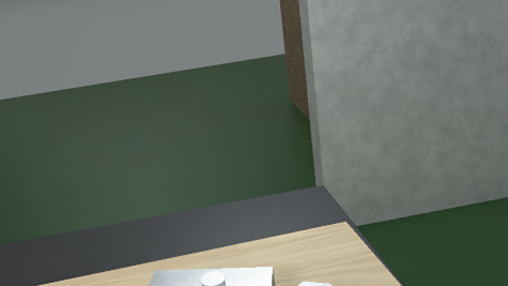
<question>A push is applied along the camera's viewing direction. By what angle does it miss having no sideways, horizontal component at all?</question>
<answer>Approx. 70°.</answer>
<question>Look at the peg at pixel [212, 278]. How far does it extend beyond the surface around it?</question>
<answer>Approx. 0.01 meters.</answer>
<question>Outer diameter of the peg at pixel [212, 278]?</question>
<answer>Approx. 0.02 meters.</answer>
